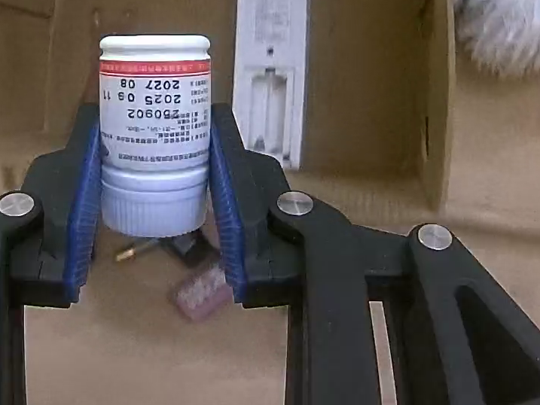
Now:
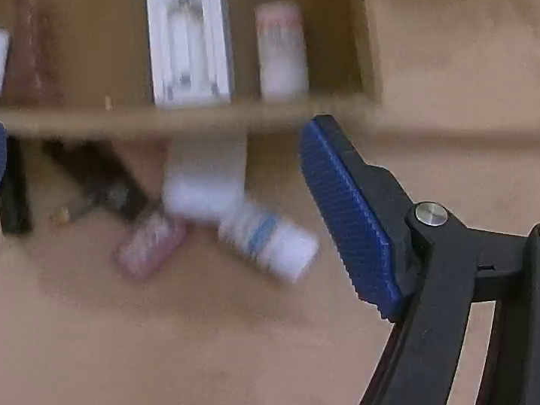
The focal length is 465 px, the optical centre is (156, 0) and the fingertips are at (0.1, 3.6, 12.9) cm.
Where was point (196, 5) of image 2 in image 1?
[281, 77]
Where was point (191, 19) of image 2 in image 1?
[273, 89]
